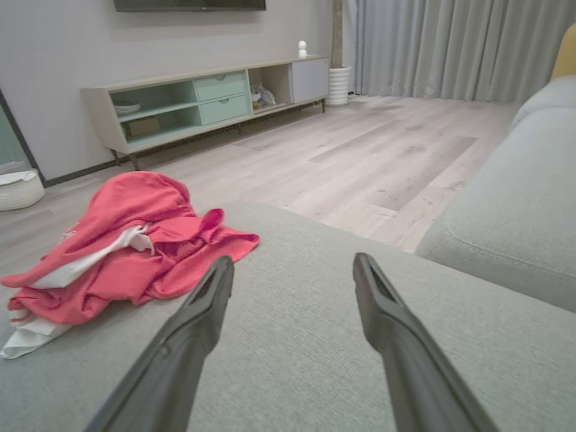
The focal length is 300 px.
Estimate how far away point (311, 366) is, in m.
0.24
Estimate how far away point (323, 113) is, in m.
2.97
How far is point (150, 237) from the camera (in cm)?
35.6
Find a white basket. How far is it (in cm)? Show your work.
Pixel: (9, 189)
Endpoints: (5, 173), (11, 210)
Span in pixels = √((11 - 5)² + (210 - 173)²) = 37 px
Real span ≈ 20.4 cm
Depth = focal length × real span / span in pixels = 300 × 20.4 / 37 = 165.4 cm
